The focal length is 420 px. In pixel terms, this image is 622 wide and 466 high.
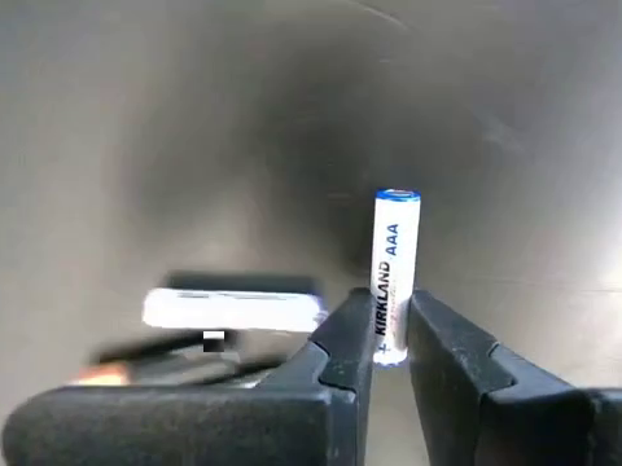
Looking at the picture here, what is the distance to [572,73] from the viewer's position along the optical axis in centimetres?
10.5

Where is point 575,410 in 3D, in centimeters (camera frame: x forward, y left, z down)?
(3.7, -2.5, 1.7)

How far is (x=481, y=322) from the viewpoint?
0.14 metres

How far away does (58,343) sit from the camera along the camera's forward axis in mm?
134

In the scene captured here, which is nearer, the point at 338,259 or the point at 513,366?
the point at 513,366

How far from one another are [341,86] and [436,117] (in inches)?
1.04

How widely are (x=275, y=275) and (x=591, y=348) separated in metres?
0.12

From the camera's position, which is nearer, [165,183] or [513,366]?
[513,366]

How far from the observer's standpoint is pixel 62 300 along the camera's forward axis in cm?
12.8

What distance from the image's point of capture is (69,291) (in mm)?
127

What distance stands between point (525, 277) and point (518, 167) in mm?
38

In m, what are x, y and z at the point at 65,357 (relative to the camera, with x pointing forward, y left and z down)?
(0.136, 0.075, 0.039)

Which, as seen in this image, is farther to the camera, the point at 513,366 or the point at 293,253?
the point at 293,253

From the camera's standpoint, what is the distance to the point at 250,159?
0.370 feet

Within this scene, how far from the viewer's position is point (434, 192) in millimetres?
118

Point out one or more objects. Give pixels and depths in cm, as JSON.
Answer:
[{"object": "white battery", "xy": [393, 264], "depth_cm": 10.4}]

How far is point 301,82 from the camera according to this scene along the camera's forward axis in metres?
0.11

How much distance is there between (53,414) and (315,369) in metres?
0.04
